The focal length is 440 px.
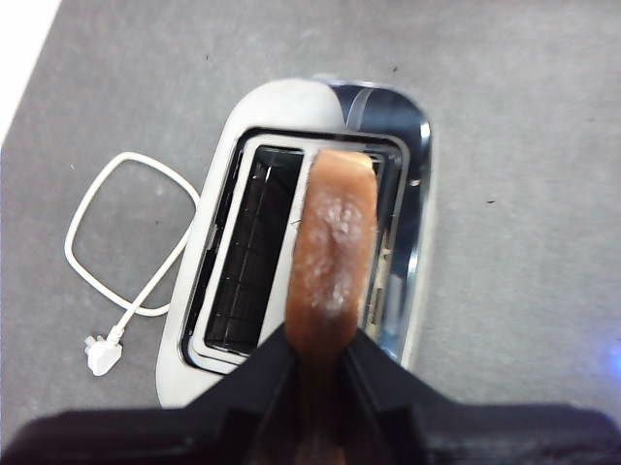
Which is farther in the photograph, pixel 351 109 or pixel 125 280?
pixel 125 280

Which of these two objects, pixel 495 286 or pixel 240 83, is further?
pixel 240 83

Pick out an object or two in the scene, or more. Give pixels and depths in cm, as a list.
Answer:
- slice (329,257): 9.4 cm

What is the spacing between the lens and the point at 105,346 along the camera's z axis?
18.89 inches

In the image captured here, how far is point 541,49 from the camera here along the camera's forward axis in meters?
0.47

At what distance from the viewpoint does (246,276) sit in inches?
12.84

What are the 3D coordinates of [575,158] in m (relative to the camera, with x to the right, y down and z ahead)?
(0.249, -0.072, 0.428)

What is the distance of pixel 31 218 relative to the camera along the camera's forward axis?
58.4cm

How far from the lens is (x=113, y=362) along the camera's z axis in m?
0.49

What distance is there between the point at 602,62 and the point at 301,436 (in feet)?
1.64

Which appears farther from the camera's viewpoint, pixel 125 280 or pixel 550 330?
pixel 125 280

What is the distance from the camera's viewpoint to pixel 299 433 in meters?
0.11

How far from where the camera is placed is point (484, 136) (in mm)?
457

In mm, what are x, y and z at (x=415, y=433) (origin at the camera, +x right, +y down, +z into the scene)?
(12, 24, 53)

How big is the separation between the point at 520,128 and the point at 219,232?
1.077 feet

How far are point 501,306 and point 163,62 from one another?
51.5cm

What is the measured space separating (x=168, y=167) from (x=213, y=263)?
0.29 meters

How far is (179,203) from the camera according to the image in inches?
20.87
